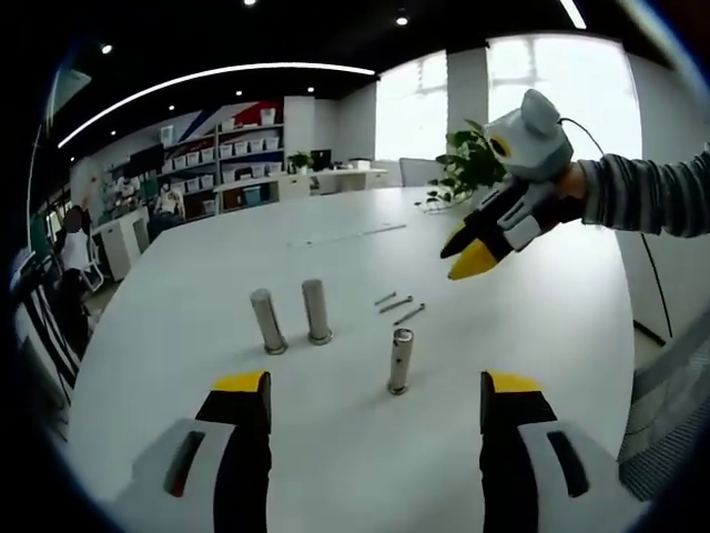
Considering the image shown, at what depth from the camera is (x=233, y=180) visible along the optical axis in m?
4.09

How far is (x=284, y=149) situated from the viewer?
4391 mm

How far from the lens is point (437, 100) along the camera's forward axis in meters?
2.67

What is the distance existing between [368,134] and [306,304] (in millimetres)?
4903

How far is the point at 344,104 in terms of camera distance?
182.44 inches

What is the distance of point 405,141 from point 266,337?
13.229ft

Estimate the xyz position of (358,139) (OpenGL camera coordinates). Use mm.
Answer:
(-235, 2884, -4545)

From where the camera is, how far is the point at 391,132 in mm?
3711

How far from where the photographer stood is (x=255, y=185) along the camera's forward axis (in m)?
4.04

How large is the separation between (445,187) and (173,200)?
4.34 m

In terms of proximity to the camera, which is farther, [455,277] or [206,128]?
[206,128]

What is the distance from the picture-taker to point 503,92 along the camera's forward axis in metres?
1.77

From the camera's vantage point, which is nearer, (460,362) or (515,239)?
(515,239)

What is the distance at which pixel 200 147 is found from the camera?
11.482ft

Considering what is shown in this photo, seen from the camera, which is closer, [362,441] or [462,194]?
[362,441]

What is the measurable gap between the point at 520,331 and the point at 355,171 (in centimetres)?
340.3

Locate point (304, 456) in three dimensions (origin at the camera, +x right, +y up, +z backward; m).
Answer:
(-0.045, -0.127, -0.121)
